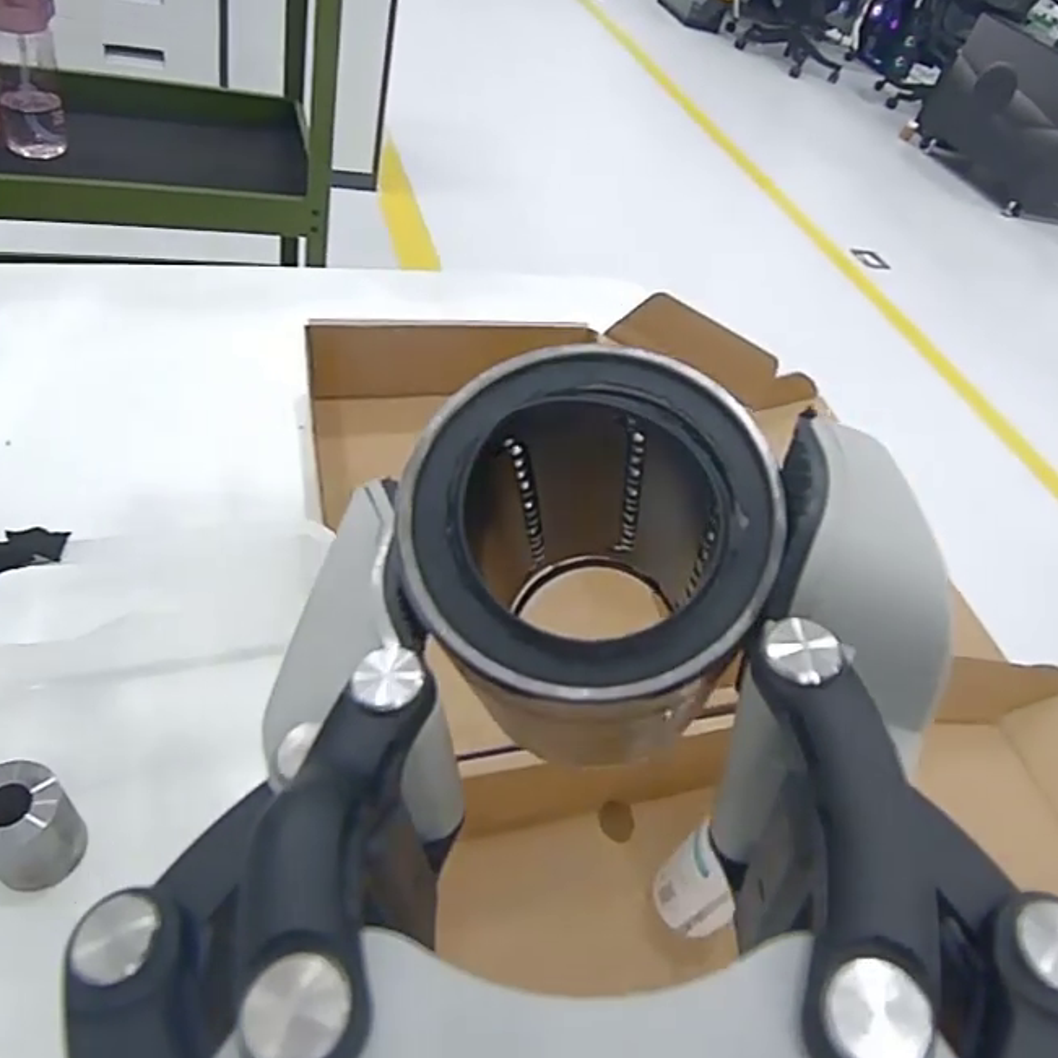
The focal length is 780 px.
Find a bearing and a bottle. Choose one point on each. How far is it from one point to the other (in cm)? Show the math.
Bearing: at (584, 698), depth: about 9.7 cm
Bottle: at (696, 894), depth: about 35.4 cm
Difference in the image plane: about 16.6 cm
Depth difference = 35.4 - 9.7 = 25.7 cm
Total distance = sqrt(difference in the image plane^2 + depth difference^2) = sqrt(16.6^2 + 25.7^2) = 30.6 cm
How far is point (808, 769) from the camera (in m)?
0.08
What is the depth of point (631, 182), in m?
2.46
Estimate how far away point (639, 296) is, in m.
0.78
